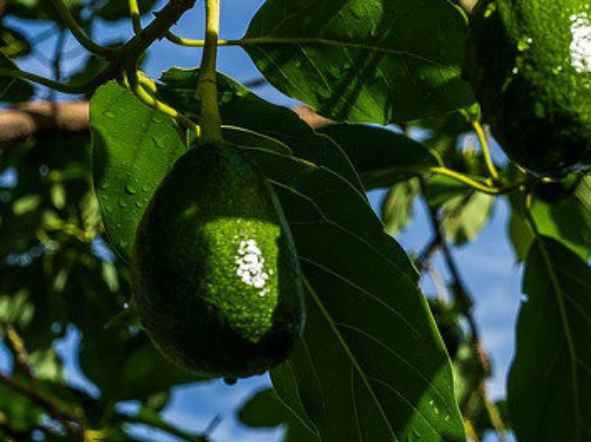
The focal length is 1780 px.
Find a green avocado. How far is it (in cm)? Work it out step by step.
Position in the image: (218, 268)
Endpoints: (200, 146), (233, 377)
Size in the image = √((233 − 200)² + (377 − 146)²) = 233 px
Actual size ≈ 9.1 cm
Depth = focal length × actual size / size in the image = 1780 × 9.1 / 233 = 69.5 cm
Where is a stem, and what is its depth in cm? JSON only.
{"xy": [211, 69], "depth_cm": 74.4}
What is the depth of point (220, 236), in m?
0.69
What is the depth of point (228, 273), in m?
0.68
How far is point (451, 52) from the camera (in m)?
0.84
